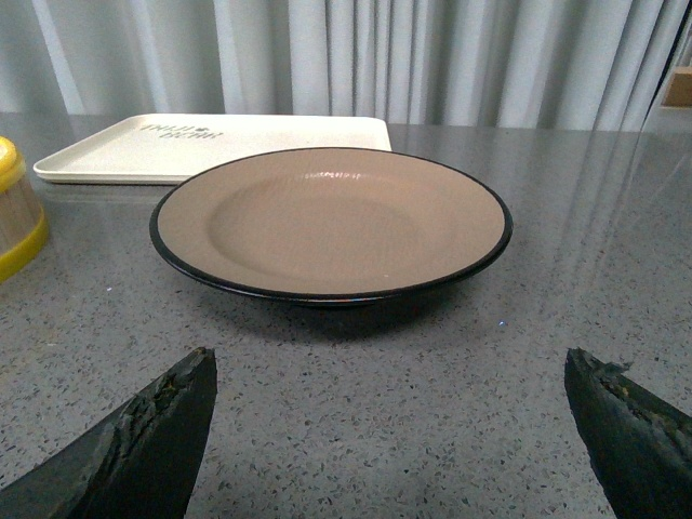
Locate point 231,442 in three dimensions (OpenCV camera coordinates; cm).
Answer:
(-4.9, 7.7, 18.5)

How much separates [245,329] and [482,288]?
156 mm

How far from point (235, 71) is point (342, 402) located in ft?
2.013

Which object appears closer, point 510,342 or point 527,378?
point 527,378

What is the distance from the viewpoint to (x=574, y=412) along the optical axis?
3.79 inches

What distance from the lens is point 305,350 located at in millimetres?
235

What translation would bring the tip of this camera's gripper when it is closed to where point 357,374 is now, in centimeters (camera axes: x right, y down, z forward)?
(-0.2, 3.3, 11.9)

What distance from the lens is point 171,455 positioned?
0.080 meters

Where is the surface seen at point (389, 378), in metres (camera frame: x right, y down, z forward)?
(0.022, 0.058, 0.217)

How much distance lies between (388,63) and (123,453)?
0.686 meters

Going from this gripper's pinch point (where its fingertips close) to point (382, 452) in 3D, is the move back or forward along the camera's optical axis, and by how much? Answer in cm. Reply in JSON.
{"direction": "forward", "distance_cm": 8.1}

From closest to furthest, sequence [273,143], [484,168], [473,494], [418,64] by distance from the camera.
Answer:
1. [473,494]
2. [484,168]
3. [273,143]
4. [418,64]

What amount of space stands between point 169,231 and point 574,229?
0.323 metres

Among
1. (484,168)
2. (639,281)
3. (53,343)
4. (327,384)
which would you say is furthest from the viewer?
(484,168)

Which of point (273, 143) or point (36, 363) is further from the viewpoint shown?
point (273, 143)

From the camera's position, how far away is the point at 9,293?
0.280 m

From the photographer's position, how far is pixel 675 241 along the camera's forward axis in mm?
351

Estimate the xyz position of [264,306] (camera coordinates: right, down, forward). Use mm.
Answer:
(-51, 26, 268)

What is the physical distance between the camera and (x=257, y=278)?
0.702ft

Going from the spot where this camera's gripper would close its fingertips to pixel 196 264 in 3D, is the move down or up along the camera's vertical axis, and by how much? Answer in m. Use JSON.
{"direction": "up", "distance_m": 0.023}

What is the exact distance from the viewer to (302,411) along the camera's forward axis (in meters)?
0.200

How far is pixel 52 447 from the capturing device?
183mm

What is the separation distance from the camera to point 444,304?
0.272 meters

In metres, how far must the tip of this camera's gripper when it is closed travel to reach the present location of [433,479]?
0.099

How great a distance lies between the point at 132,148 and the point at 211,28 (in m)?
0.253

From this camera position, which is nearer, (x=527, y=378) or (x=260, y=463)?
(x=260, y=463)

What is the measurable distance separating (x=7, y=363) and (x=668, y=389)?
0.341 metres
